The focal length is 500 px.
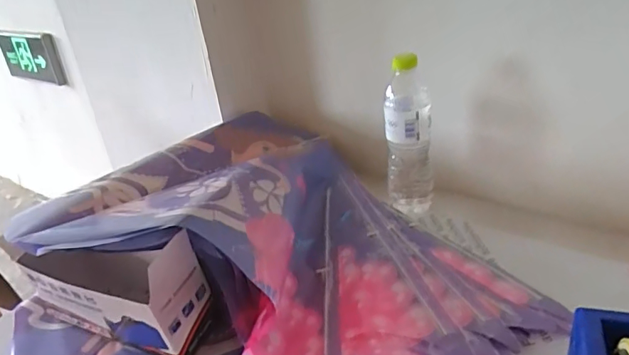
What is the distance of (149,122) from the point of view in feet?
5.001

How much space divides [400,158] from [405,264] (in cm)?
17.0

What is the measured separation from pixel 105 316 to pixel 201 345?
10.9 centimetres

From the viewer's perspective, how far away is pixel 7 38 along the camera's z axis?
5.032 feet

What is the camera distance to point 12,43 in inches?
59.03

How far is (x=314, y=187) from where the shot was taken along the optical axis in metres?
0.766

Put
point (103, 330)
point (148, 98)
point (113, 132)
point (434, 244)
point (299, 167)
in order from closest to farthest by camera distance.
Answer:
1. point (103, 330)
2. point (434, 244)
3. point (299, 167)
4. point (148, 98)
5. point (113, 132)

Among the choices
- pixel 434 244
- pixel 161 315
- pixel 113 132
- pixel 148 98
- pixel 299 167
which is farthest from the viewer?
pixel 113 132

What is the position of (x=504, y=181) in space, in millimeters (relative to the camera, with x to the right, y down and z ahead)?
(278, 6, 739)

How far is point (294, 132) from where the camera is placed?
0.875 meters

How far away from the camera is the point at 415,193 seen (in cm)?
72.6

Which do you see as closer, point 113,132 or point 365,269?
point 365,269

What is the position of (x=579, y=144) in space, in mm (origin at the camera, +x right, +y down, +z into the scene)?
(366, -46, 698)

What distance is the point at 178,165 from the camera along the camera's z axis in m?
0.690

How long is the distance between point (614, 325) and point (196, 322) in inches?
15.51

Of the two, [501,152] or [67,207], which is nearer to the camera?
[67,207]

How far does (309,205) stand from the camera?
71.4 cm

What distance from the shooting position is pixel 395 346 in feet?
1.633

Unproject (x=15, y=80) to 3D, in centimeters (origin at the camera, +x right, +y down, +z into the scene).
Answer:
(-103.9, -33.7, 171.8)

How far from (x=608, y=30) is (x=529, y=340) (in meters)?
0.417

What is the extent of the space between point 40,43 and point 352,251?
1.243 m

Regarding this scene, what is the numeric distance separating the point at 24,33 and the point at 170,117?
468 mm
